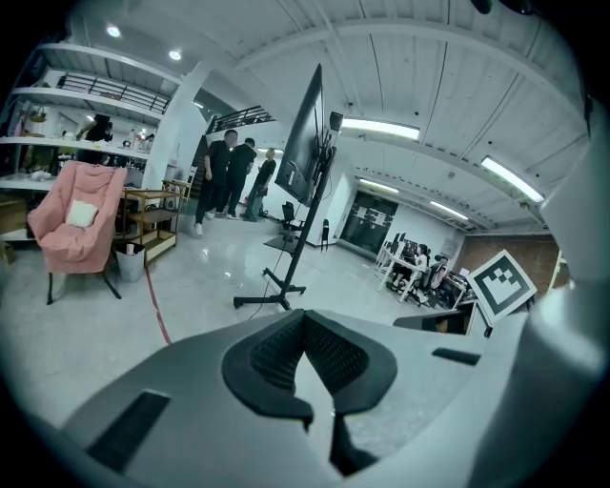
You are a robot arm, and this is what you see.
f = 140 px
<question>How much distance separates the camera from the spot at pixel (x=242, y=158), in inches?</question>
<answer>around 100.0 in</answer>
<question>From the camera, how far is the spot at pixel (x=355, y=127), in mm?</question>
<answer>around 1761 mm</answer>
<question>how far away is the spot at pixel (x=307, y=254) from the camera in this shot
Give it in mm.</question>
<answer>around 3297 mm</answer>
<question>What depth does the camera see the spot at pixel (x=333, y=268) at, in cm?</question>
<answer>around 303.2 cm</answer>
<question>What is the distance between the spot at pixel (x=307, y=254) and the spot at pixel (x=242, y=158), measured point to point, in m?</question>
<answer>around 2.490 m</answer>
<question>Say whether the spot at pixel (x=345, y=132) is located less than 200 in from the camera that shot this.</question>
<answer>yes</answer>
